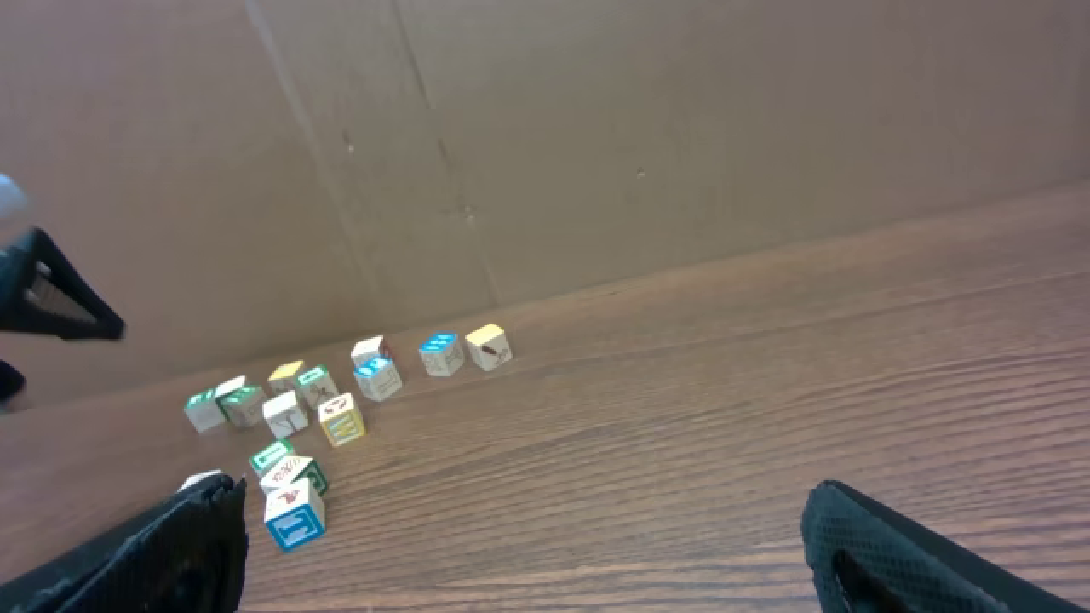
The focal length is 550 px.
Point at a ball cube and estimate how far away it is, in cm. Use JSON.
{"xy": [440, 349], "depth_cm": 52.7}
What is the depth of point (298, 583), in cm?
34.9
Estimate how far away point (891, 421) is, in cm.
33.3
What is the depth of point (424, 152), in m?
0.590
